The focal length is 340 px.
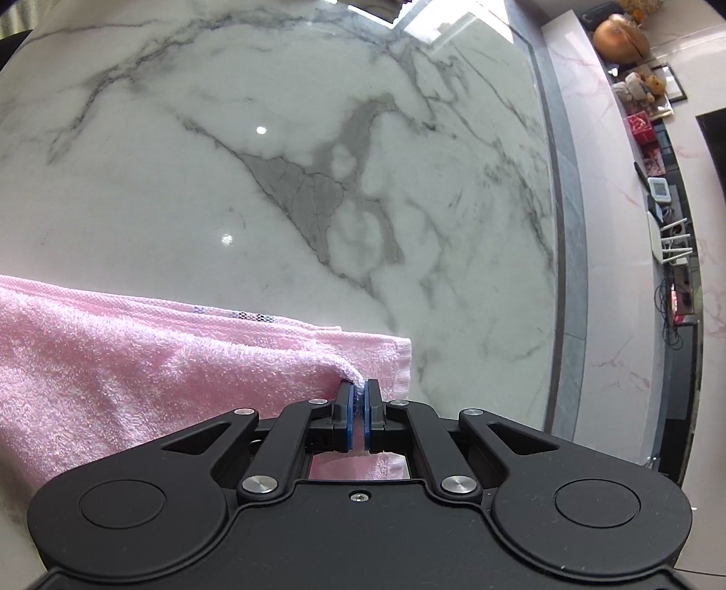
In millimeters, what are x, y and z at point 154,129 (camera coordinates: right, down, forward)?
(-127, -109, 159)

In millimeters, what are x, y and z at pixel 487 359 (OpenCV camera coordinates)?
(104, 44, 266)

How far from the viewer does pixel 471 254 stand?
265 millimetres

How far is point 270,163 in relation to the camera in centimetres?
19.4

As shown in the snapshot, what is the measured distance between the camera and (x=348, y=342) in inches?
7.99

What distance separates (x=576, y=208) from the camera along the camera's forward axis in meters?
1.087

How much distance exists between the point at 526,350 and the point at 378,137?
0.751ft

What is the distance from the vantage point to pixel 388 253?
0.748 ft

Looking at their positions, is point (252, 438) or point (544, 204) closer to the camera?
point (252, 438)

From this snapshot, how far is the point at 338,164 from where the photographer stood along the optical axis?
21.5 centimetres

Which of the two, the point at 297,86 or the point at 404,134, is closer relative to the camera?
the point at 297,86

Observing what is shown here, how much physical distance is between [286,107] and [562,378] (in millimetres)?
1112

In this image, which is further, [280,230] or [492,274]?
[492,274]

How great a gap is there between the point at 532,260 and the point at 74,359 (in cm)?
36.4

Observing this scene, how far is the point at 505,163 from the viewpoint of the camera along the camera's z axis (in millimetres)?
302

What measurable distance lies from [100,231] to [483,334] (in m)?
0.280

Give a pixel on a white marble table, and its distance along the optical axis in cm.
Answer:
[318,136], 21.0 cm

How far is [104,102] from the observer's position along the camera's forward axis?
14.1 centimetres

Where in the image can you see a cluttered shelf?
[654,150]
